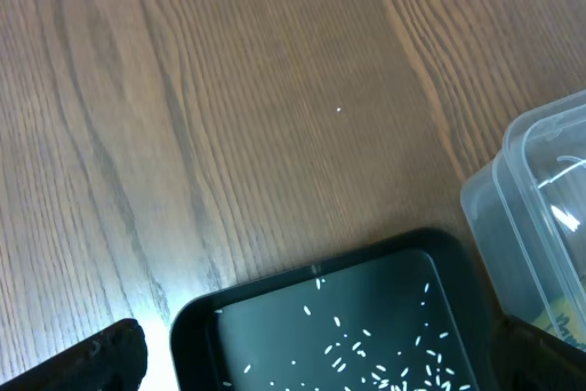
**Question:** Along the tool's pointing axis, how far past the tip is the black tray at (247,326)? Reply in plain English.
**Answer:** Looks like 12.4 cm.

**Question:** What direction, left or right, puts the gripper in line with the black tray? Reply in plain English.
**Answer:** left

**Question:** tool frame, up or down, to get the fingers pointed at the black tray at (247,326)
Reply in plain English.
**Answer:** It's down in the gripper's frame.

